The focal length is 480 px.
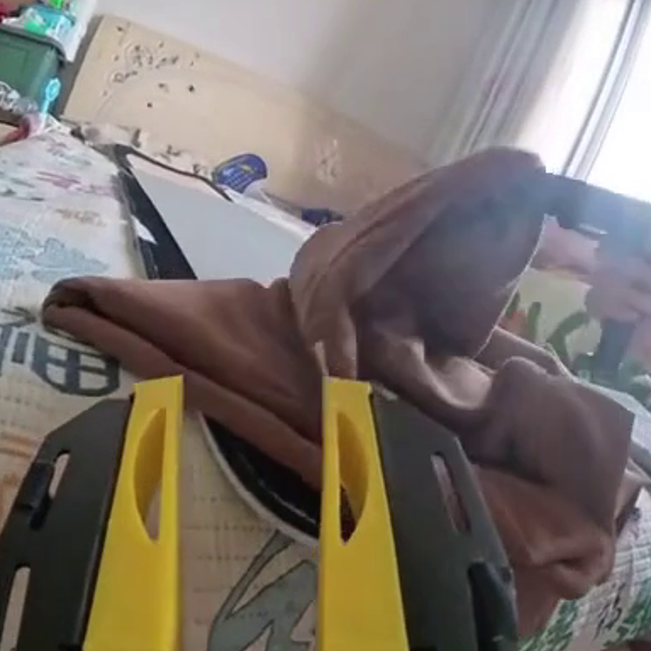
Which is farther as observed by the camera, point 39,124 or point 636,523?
point 39,124

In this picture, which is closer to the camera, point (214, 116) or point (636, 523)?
point (636, 523)

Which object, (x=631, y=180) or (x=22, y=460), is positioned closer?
(x=22, y=460)

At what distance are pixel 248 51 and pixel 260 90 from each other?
0.28 metres

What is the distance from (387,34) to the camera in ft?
10.21

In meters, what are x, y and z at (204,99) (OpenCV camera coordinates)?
(-0.739, -1.475, 2.833)

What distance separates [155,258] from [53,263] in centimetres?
16.0

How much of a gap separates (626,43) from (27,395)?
3.79 meters

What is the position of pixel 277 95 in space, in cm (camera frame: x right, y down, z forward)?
(-28.8, -155.2, 301.7)

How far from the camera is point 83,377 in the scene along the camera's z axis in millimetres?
313

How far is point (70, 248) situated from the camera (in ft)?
1.84

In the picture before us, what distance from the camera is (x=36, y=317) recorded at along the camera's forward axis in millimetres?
356

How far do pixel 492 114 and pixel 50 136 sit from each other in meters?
2.62

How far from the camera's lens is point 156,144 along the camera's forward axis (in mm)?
2601

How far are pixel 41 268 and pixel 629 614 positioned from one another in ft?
3.10

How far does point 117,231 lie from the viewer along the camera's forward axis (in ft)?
2.42

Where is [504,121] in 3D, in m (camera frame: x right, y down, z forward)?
(1.155, -1.297, 2.816)

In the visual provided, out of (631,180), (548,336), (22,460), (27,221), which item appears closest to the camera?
(22,460)

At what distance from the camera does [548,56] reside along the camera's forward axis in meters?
2.61

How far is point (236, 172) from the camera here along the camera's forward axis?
9.738 ft

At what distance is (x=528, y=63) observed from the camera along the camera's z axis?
2740 mm

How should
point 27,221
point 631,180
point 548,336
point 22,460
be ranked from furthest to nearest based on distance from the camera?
1. point 631,180
2. point 548,336
3. point 27,221
4. point 22,460

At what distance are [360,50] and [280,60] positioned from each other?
0.59m
